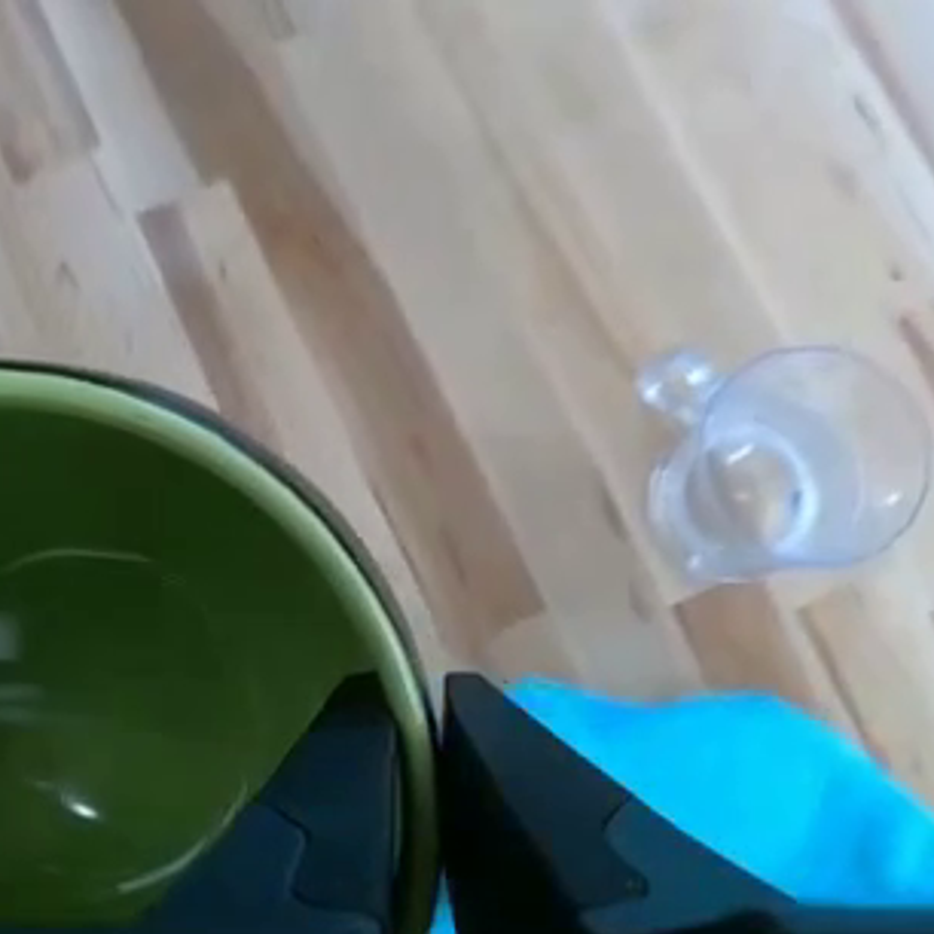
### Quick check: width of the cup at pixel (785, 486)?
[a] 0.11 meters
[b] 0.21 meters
a

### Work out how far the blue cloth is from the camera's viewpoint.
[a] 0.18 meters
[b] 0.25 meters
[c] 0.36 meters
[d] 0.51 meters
c

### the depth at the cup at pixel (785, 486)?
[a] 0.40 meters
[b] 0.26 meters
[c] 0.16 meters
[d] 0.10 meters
a

